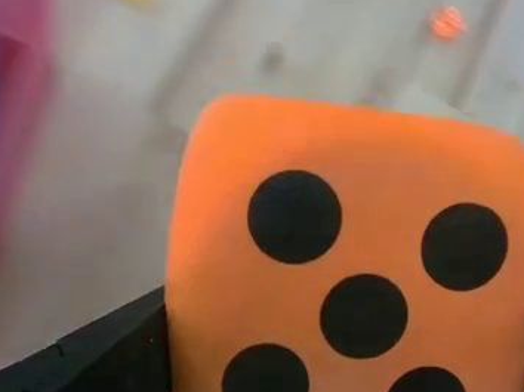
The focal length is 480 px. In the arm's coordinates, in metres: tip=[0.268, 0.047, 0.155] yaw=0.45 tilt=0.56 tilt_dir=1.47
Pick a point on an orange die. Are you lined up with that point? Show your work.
Orange die: pixel (360, 272)
Where the gripper would land: (354, 300)
Offset right in the image ≈ -0.007 m
Offset up in the image ≈ 0.006 m
Image right, in the arm's axes = (cos(yaw), sin(yaw)) = (cos(0.45), sin(0.45)) = (0.900, 0.435)
Image up, in the arm's axes = (-sin(yaw), cos(yaw)) = (-0.435, 0.900)
Move = offset right × image right + offset up × image up = -0.007 × (0.900, 0.435) + 0.006 × (-0.435, 0.900) = (-0.009, 0.002) m
Target = tip + move = (0.268, 0.047) + (-0.009, 0.002) = (0.259, 0.049) m
Distance to move = √((-0.009)² + 0.002²) = 0.009 m
Lined up (within 0.02 m)? 0.009 < 0.02, so yes
